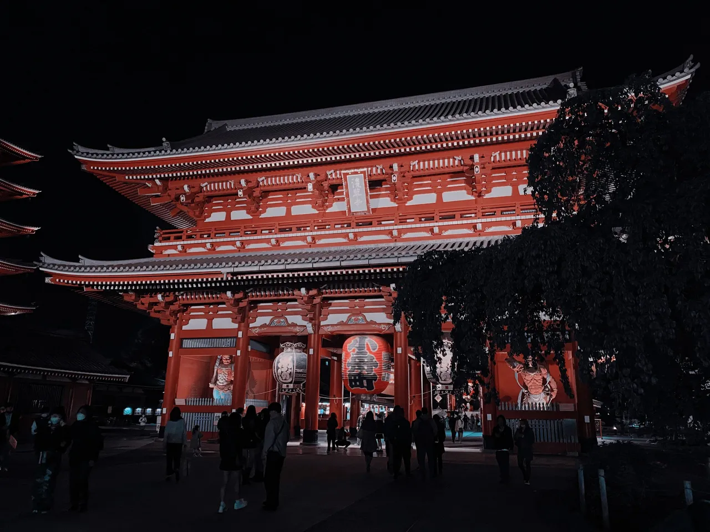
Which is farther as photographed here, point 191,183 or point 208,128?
point 208,128

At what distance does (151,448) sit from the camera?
1777 cm

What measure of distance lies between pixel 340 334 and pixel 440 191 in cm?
669

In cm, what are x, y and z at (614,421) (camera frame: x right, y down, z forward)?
(2051, 1230, 3756)

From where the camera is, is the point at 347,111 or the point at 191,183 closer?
the point at 191,183

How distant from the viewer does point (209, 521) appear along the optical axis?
6566 mm

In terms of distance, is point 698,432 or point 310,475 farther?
point 310,475

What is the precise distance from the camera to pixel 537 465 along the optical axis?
41.4 ft

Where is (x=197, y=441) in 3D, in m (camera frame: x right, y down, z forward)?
(-4.82, 5.38, 14.55)

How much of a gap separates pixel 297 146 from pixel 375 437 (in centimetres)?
1080

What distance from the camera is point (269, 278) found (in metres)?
16.5

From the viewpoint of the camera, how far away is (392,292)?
16359mm

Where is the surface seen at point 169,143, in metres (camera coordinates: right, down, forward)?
(-7.82, -5.18, 20.03)

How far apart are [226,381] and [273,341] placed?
112 inches

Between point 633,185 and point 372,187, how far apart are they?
12.9 metres

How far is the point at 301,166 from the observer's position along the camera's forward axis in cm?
1856

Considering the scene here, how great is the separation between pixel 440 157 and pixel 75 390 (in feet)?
80.6

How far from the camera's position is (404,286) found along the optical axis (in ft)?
25.8

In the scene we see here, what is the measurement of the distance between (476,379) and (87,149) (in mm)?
18381

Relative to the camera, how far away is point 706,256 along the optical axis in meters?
5.66

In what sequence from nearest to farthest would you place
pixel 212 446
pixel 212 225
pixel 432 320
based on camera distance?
pixel 432 320 → pixel 212 446 → pixel 212 225

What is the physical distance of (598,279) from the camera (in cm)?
602

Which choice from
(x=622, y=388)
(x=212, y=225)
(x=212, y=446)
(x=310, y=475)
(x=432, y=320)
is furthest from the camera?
(x=212, y=225)
